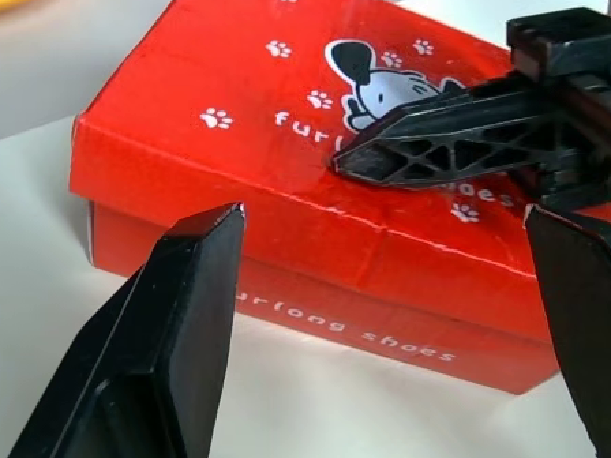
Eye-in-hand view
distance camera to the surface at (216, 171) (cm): 16.1
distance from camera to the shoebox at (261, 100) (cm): 18.7
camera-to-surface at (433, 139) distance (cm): 16.1
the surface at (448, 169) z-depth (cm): 16.9
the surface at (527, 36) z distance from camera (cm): 15.7
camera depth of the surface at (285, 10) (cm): 22.9
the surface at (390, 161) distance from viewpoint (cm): 17.0
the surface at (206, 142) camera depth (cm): 16.7
